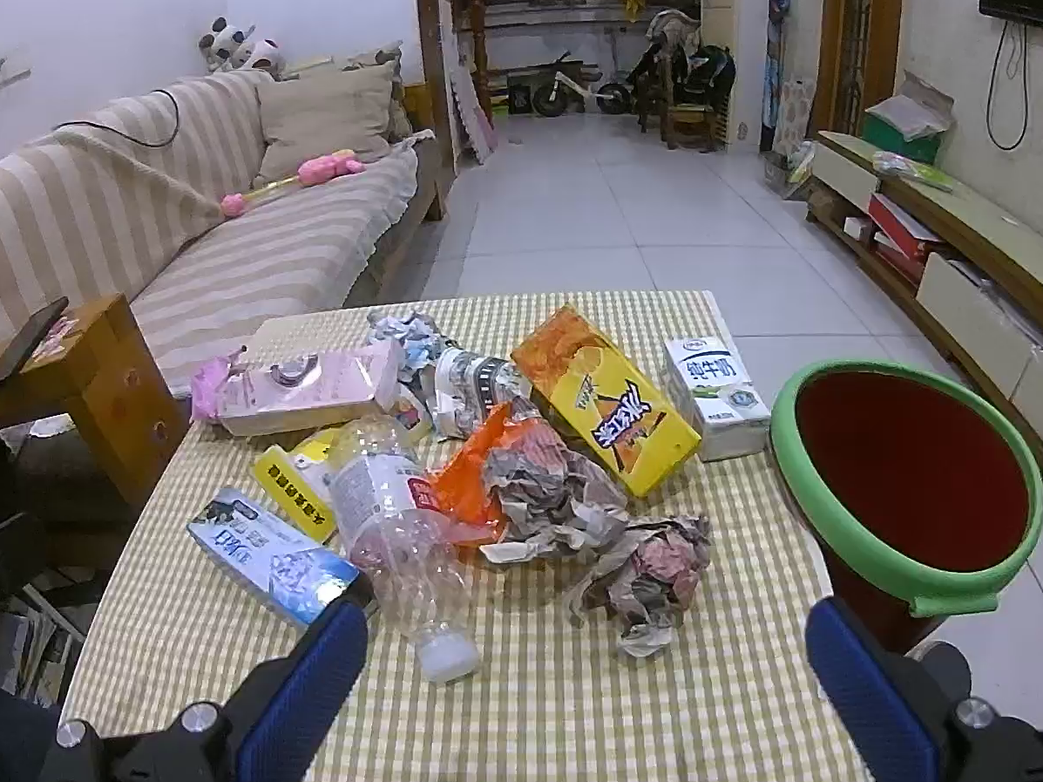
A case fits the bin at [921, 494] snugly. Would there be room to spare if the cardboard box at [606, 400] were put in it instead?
yes
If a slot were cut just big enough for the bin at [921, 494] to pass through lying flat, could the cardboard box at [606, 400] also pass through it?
yes
